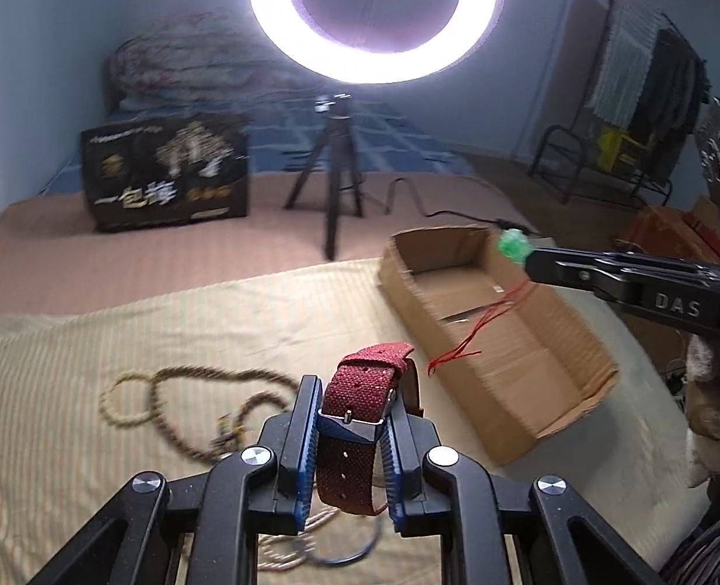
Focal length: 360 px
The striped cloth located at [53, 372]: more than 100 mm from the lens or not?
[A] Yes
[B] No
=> A
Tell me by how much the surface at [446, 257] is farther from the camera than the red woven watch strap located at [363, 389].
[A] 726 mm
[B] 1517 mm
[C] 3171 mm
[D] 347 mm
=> D
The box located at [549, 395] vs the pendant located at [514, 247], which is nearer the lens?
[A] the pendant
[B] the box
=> A
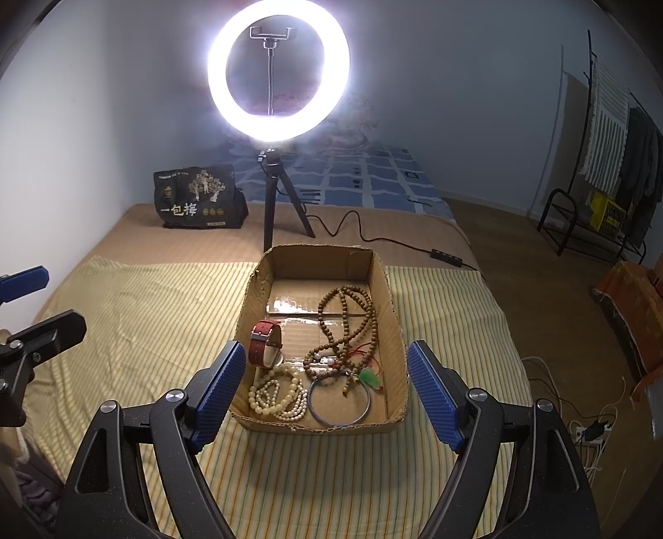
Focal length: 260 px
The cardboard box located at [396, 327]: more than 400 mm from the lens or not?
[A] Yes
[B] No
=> B
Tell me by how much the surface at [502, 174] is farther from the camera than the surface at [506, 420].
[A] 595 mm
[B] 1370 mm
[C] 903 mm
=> B
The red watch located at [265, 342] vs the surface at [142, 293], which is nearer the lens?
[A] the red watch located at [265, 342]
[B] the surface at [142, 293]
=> A
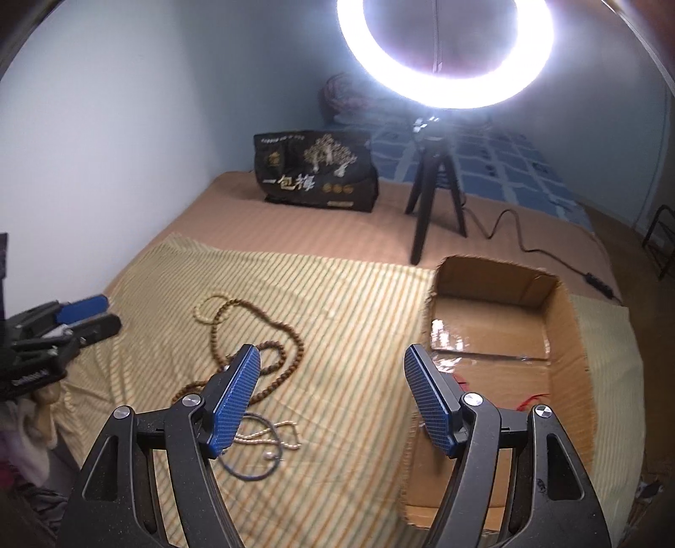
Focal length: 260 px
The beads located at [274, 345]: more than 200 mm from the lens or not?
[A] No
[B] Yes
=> B
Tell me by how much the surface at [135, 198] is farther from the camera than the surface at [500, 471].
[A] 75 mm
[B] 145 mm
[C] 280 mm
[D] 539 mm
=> C
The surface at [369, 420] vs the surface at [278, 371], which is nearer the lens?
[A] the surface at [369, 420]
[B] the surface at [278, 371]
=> A
